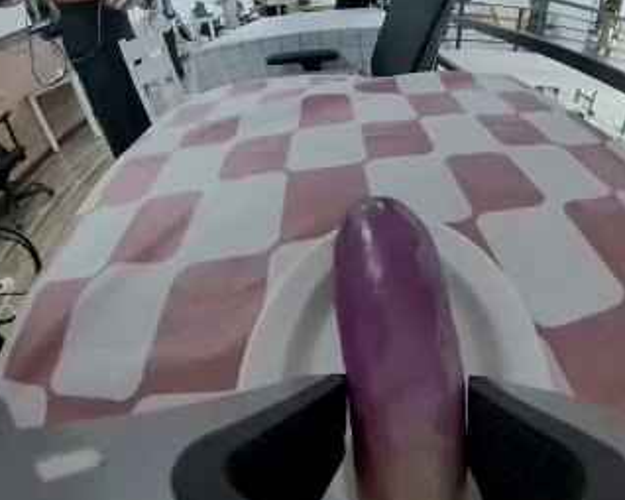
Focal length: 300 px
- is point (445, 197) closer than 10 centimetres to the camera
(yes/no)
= no
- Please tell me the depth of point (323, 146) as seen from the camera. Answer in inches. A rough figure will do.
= 11
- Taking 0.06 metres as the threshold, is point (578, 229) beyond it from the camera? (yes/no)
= yes
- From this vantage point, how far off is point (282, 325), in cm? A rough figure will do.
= 14
